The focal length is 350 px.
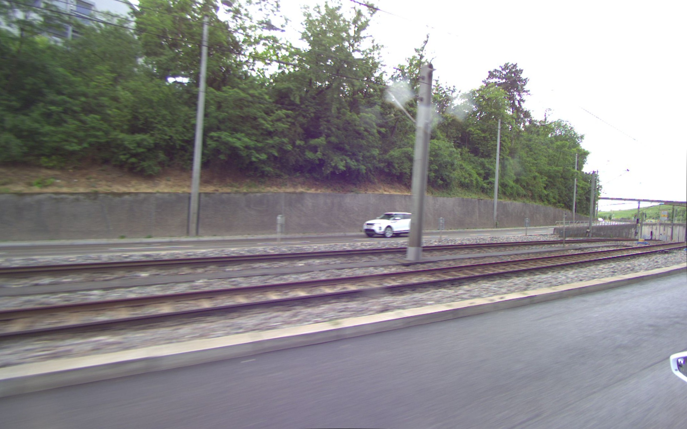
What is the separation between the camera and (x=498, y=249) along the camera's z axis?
14.8 meters

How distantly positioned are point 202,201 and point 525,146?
155 feet

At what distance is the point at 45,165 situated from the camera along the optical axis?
17.5 metres

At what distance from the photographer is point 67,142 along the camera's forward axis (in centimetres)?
1738

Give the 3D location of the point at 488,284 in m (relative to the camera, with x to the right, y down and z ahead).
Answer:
(2.90, 1.32, 7.19)

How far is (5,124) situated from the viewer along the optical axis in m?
15.9

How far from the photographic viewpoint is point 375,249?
12.4m

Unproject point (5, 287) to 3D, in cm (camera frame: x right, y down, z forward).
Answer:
(-635, 126, 657)

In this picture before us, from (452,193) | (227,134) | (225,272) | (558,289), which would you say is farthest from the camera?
(452,193)

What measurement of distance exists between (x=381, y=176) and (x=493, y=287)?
2407cm

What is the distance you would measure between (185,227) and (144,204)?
2.35 meters

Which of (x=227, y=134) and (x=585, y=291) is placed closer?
(x=585, y=291)

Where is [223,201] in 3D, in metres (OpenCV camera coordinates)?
(-7.10, -0.85, 20.32)

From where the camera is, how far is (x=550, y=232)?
28707mm

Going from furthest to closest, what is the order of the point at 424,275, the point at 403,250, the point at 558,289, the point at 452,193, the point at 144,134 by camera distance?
the point at 452,193 > the point at 144,134 > the point at 403,250 > the point at 424,275 > the point at 558,289

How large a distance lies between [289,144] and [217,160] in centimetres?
462

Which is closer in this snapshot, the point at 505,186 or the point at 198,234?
the point at 198,234

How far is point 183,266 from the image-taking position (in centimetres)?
873

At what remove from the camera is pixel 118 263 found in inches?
323

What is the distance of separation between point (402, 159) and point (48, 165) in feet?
78.2

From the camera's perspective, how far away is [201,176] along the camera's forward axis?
21.4m

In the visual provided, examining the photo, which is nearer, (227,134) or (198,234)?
(198,234)

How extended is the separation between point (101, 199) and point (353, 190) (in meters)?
15.4
